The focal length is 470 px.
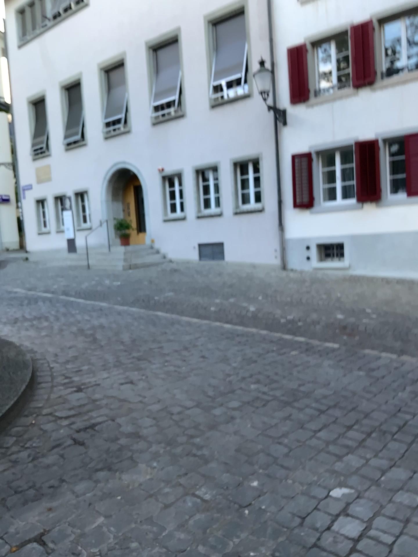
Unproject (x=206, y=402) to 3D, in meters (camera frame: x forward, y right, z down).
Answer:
(3.50, -0.01, 0.97)

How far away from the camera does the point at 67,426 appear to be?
9.86 ft

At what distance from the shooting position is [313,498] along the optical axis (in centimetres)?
227

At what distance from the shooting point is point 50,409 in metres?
3.27

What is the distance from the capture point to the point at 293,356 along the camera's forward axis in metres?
4.89

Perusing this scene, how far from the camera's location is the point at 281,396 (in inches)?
144

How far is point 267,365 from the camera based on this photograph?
4555 millimetres

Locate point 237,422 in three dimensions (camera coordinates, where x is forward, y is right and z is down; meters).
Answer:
(3.14, 0.20, 1.00)

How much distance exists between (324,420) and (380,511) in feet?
3.37

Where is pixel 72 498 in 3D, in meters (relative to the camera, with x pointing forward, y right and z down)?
(2.23, -0.65, 1.07)

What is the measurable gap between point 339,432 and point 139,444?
4.16 feet

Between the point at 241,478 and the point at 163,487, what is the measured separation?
0.41 m

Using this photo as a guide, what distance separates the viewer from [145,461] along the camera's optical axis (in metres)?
2.58

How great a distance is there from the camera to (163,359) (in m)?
4.68

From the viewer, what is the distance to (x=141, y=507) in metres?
2.17

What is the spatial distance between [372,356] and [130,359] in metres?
2.46

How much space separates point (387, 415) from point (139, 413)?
1.74 meters
